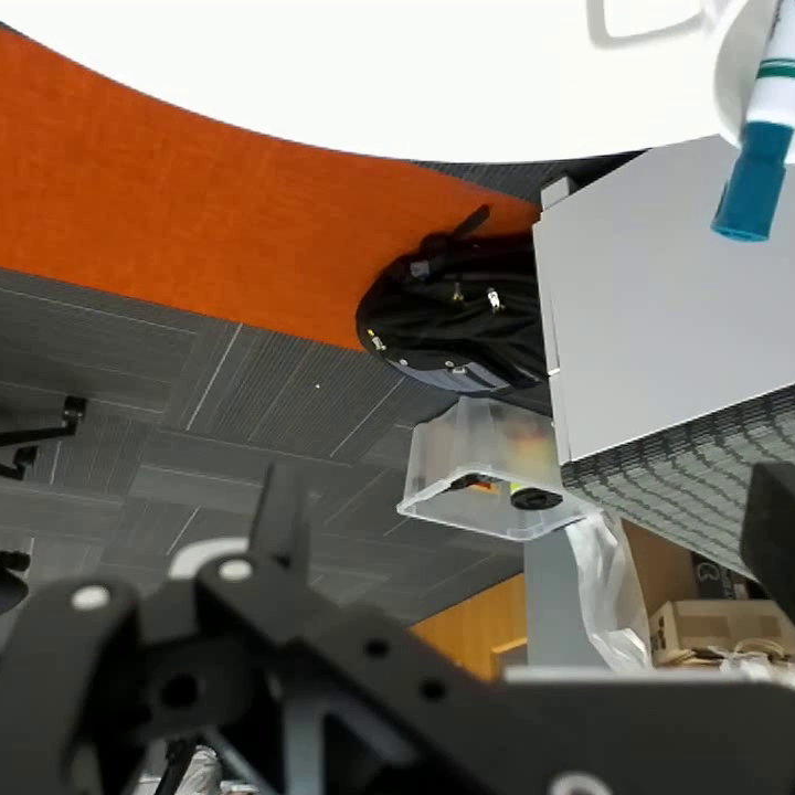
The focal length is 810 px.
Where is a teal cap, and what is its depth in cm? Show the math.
Location: (755, 180)
Edges: (737, 239), (769, 122)
Size in pixels = sqrt((769 - 737)^2 + (239 - 122)^2) = 121 px
Actual size ≈ 3.6 cm
Depth = focal length * actual size / size in pixels = 810 * 3.6 / 121 = 24.1 cm
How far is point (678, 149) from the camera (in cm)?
123.5
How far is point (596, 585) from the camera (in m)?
2.203
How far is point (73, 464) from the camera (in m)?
2.624
